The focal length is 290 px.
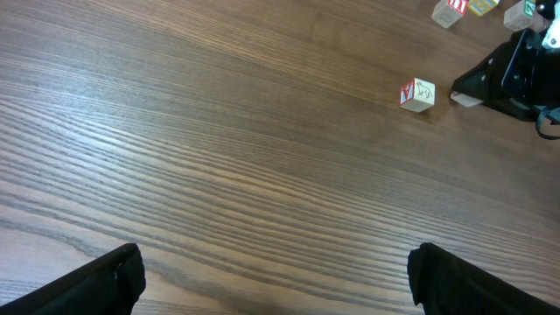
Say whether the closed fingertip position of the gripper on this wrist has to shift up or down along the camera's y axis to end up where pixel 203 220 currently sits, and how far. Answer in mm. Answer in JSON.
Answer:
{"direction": "down", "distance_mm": 30}

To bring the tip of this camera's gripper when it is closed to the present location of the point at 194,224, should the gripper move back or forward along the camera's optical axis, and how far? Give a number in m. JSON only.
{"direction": "forward", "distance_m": 0.189}

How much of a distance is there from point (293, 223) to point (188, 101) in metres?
0.175

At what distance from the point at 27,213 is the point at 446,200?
454 mm

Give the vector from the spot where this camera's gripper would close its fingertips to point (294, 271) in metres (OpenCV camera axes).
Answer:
(0.015, 0.086, 0.203)

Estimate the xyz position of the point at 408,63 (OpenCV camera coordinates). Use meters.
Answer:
(0.177, -0.131, 0.392)

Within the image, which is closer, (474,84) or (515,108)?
(515,108)

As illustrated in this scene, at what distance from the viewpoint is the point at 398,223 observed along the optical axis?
0.339m

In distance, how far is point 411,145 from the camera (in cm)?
36.6

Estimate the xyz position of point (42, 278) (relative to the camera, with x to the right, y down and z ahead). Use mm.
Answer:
(-208, 105, 245)

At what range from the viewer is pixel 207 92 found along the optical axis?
0.314 metres

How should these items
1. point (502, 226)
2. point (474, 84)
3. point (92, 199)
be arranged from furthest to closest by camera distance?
1. point (502, 226)
2. point (474, 84)
3. point (92, 199)

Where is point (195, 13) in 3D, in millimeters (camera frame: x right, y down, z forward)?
(-99, -169, 330)

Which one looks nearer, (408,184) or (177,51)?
(177,51)

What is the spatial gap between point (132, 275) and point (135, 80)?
0.262 meters

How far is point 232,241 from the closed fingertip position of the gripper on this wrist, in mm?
207

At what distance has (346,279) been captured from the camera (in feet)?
1.018

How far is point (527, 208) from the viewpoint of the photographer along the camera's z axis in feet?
1.286

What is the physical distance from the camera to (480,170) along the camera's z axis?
0.386 metres

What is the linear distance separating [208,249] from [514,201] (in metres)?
0.410

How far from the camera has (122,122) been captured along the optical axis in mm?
286

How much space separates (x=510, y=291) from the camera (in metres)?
0.062

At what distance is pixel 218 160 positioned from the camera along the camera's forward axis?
0.302 metres

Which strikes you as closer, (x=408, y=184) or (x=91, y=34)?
(x=91, y=34)

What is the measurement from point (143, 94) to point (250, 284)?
8.86 inches

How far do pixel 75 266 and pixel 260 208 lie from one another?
176 mm

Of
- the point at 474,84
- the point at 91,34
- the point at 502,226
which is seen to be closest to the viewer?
the point at 91,34
